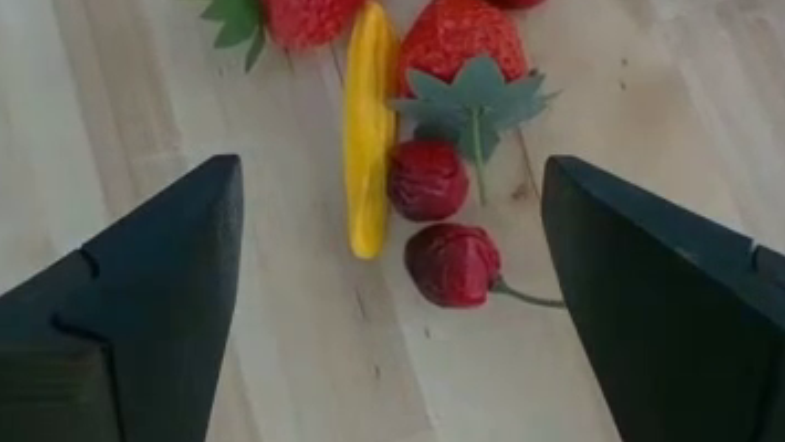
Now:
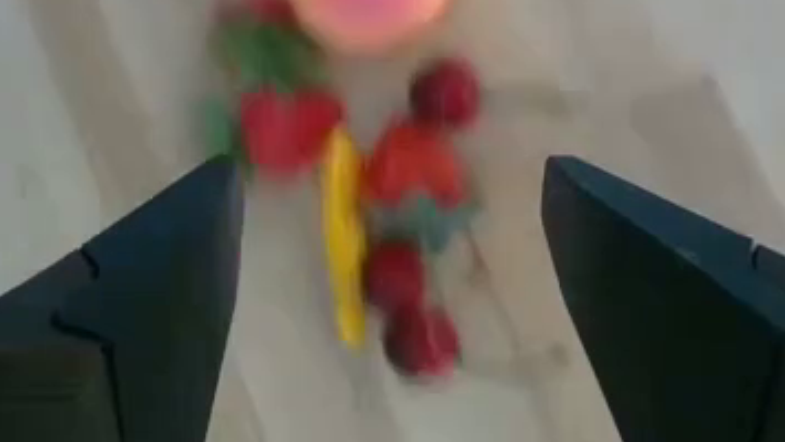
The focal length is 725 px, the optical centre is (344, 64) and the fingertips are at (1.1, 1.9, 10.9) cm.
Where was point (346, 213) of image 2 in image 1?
[374, 95]
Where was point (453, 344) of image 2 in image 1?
[489, 274]
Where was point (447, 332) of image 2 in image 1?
[484, 260]
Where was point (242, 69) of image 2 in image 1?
out of view
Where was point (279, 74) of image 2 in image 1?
out of view
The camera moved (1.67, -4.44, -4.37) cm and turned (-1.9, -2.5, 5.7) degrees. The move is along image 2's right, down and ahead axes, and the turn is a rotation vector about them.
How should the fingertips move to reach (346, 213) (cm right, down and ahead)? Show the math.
Match in image 1: (374, 95)
Lens distortion: small
Without the rotation = (374, 95) rotated by (1.9, 2.5, -5.7) degrees = (407, 66)
Shift in y = 66 - 213 = -147 px
Pixels from centre = 66 - 64 = 2 px
Depth = (focal length · move down - pixels from centre · move ahead) / shift = (725 · (-4.44) - 2 · (-4.37)) / (-147) = (-3219 - (-8.74)) / (-147) = -3210.26 / (-147) = 21.8 cm
Right of the camera = (x - centre x) · depth / focal length = (346 - 344) · 21.8 / 725 = 0.1 cm
Down from the camera = (y - centre y) · depth / focal length = (213 - 64) · 21.8 / 725 = 4.5 cm
Offset = (right, down, depth) - fingertips = (0.1, 4.5, 21.8) - (1.1, 1.9, 10.9) = (-1.0, 2.6, 10.9) cm
If I closed now, would that point be between the fingertips? no
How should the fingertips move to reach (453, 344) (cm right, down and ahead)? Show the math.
Match in image 1: (489, 274)
Lens distortion: small
Without the rotation = (489, 274) rotated by (1.9, 2.5, -5.7) degrees = (540, 233)
Shift in y = 233 - 344 = -111 px
Pixels from centre = 233 - 64 = 169 px
Depth = (focal length · move down - pixels from centre · move ahead) / shift = (725 · (-4.44) - 169 · (-4.37)) / (-111) = (-3219 - (-738.53)) / (-111) = -2480.47 / (-111) = 22.3 cm
Right of the camera = (x - centre x) · depth / focal length = (453 - 344) · 22.3 / 725 = 3.4 cm
Down from the camera = (y - centre y) · depth / focal length = (344 - 64) · 22.3 / 725 = 8.6 cm
Offset = (right, down, depth) - fingertips = (3.4, 8.6, 22.3) - (1.1, 1.9, 10.9) = (2.3, 6.7, 11.4) cm
If I closed now, would that point be between the fingertips? no
